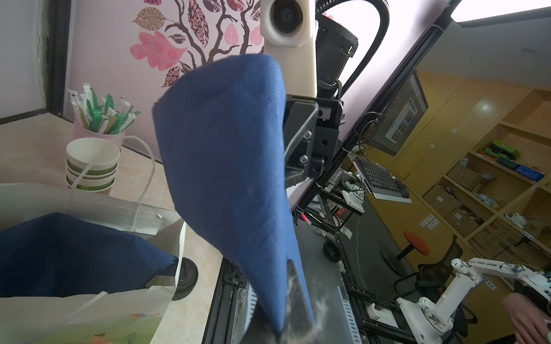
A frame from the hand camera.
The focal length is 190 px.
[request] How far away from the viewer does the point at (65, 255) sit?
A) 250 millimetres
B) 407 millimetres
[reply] A
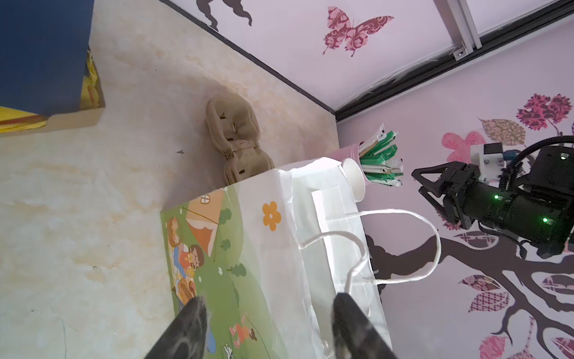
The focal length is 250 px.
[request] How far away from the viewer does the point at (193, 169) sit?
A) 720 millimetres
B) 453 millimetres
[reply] B
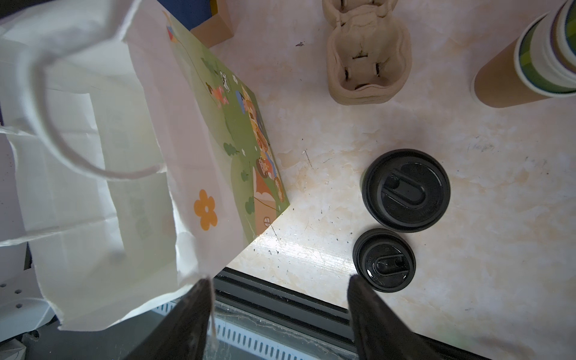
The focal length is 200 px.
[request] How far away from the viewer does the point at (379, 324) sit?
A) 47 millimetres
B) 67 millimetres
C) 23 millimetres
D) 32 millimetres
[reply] B
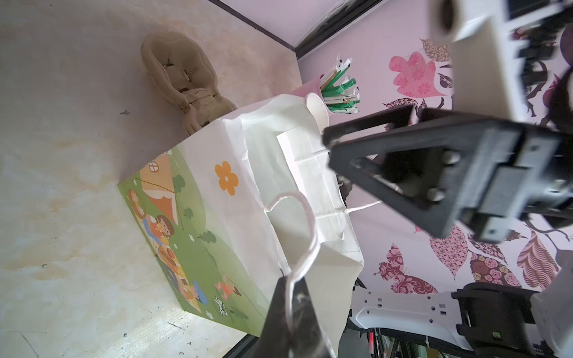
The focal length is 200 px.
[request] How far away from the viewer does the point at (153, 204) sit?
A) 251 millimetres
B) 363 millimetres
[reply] A
